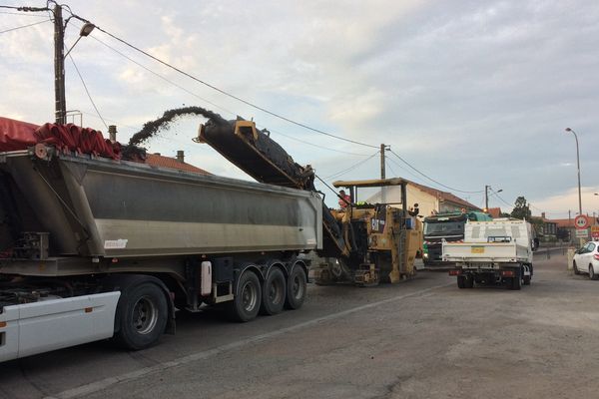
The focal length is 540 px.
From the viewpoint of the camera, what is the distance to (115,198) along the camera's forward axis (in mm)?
7340

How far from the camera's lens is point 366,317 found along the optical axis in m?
10.6

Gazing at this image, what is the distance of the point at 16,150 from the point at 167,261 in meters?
2.77

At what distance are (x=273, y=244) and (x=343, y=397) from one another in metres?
5.81

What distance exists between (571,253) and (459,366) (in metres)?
20.7

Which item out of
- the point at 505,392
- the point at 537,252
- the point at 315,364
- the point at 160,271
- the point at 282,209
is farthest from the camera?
the point at 537,252

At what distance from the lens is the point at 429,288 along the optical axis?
1620 cm

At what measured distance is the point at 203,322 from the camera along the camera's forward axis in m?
10.2

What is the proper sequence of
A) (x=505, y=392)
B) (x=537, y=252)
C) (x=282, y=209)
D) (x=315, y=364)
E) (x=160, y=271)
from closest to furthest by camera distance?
(x=505, y=392), (x=315, y=364), (x=160, y=271), (x=282, y=209), (x=537, y=252)

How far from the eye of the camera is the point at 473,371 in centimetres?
636

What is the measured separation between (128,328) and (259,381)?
7.80 ft

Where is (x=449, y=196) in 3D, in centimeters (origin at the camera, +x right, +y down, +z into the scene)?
(2132, -50, 7600)

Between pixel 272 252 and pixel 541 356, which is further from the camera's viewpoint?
pixel 272 252

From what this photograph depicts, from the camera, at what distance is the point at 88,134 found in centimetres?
705

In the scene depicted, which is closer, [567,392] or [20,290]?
[567,392]

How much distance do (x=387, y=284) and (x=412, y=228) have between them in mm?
2169

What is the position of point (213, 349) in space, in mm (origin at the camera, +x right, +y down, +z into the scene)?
(-1271, 2211, 7883)

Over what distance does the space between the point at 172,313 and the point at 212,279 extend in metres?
1.23

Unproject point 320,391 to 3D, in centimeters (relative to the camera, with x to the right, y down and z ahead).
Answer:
(22, 201, 561)

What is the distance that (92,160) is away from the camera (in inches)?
276

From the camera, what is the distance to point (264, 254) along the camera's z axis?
11070 millimetres

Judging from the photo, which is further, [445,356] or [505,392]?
[445,356]

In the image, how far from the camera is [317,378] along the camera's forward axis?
611 cm
